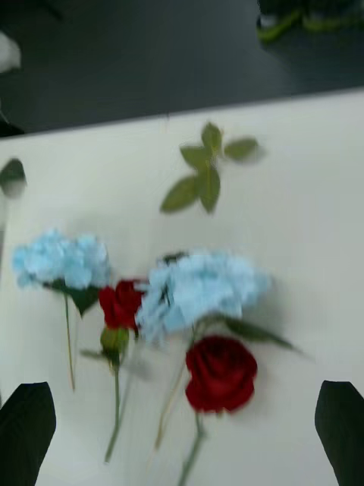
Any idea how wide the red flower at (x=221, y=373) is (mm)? approx. 75 mm
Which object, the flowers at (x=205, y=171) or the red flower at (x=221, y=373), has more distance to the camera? the flowers
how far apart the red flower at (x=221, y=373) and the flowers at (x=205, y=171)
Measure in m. approx. 0.255 m
